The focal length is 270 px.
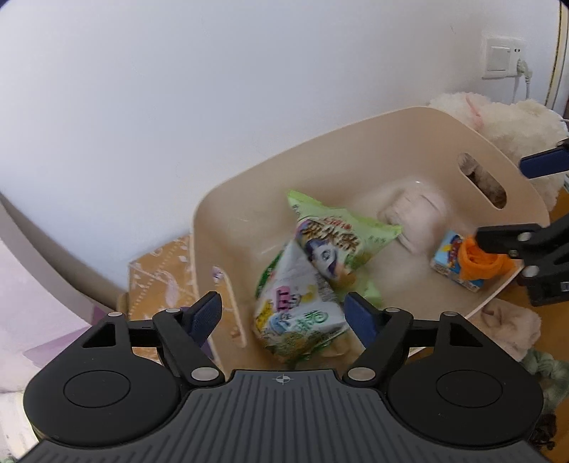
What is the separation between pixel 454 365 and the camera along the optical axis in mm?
56

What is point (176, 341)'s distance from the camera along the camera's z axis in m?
0.074

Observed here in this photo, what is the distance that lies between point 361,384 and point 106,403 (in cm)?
6.5

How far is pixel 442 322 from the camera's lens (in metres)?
0.080

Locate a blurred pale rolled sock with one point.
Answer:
(416, 217)

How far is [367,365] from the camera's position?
0.064m

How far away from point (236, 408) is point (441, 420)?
1.86 inches

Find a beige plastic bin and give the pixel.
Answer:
(249, 185)

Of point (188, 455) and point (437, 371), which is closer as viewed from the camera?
point (188, 455)

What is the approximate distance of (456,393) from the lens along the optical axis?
0.047 meters

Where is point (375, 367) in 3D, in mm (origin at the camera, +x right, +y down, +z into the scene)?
(24, 34, 63)

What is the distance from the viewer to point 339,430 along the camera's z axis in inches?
1.76

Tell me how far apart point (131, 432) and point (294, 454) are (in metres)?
0.035

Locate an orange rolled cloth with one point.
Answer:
(478, 264)

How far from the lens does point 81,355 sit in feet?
0.182

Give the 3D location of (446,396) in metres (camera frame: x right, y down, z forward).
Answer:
(0.039, 0.038, 0.047)

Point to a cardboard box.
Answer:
(160, 271)

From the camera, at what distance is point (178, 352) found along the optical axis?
69 millimetres

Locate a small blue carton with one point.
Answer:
(448, 260)

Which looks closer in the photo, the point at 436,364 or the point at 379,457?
the point at 379,457

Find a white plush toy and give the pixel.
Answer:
(498,125)

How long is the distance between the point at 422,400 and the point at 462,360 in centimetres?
2.0
